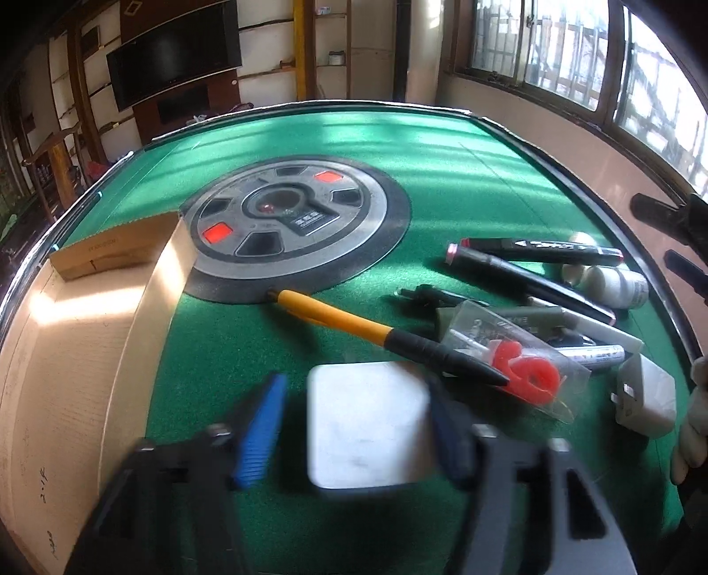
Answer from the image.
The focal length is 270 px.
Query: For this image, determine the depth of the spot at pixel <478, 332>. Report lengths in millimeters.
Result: ~111 mm.
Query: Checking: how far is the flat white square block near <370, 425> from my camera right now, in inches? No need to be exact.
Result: ~4 in.
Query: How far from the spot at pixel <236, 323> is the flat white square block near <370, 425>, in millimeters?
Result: ~97 mm.
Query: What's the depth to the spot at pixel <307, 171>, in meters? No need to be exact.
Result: ~0.26 m.
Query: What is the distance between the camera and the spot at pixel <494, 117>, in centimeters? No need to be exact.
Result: ~111 cm.
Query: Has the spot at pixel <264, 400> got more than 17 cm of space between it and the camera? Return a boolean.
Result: False
